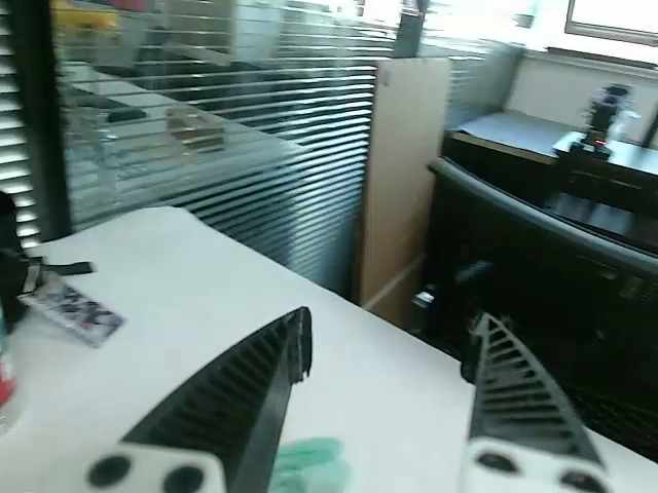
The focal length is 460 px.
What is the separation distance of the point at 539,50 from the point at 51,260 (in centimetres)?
189.9

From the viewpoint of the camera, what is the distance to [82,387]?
0.452m

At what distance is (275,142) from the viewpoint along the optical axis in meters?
0.990

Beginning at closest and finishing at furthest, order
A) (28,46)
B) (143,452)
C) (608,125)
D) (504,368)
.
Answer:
1. (143,452)
2. (504,368)
3. (28,46)
4. (608,125)

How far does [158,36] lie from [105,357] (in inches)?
19.40

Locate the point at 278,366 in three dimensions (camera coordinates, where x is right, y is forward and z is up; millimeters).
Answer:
(-14, 106, -27)

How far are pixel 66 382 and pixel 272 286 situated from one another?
10.23 inches

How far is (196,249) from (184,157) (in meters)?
0.232

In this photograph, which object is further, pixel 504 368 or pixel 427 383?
pixel 427 383

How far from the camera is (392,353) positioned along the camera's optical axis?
0.543 m

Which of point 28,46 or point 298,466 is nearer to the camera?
point 298,466

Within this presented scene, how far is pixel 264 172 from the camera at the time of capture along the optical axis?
100.3cm

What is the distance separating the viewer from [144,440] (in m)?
0.080

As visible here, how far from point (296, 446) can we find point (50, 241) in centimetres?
49.2

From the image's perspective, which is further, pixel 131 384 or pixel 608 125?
pixel 608 125

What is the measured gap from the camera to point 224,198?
0.944 metres

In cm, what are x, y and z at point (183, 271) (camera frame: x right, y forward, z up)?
(-21.1, 63.2, -3.4)

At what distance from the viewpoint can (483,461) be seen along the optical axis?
3.03 inches

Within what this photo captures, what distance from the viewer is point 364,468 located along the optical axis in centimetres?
41.6

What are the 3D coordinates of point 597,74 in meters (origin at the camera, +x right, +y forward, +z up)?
(0.999, 1.789, 0.664)

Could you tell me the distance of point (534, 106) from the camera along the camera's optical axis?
194.5cm

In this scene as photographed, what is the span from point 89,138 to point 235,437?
2.393 ft

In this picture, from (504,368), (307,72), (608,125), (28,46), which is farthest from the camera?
(608,125)
